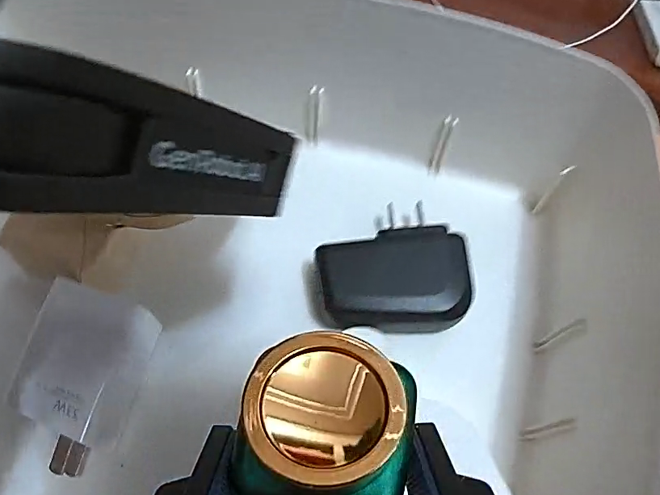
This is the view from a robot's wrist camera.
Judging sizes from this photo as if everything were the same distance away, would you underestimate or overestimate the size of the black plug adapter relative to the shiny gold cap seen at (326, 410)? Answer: underestimate
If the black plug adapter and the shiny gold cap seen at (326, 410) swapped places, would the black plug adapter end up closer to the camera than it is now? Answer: yes
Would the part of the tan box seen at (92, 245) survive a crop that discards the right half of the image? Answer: yes
